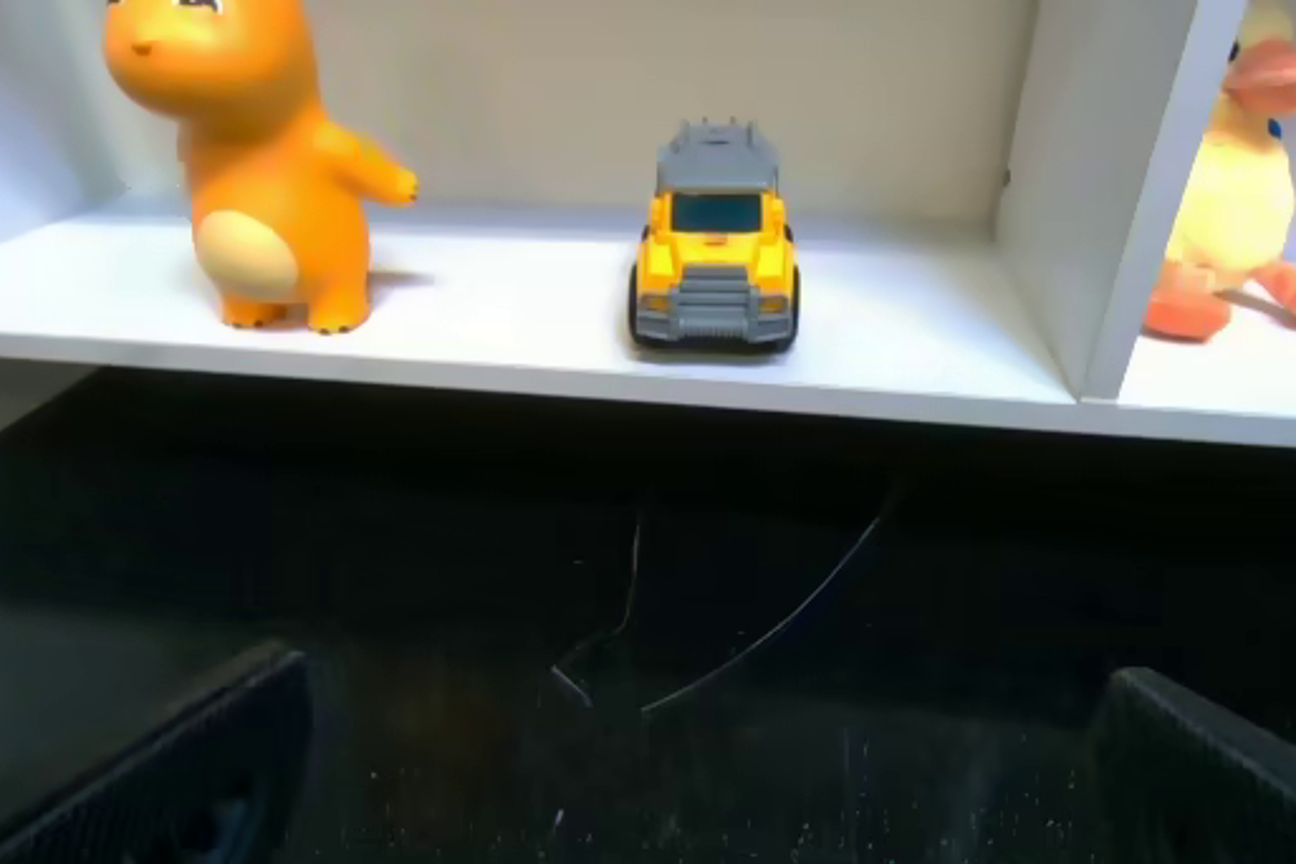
Query: More than 0.08 metres wide: is that true of the yellow truck at 716,228? Return a boolean.
Result: False
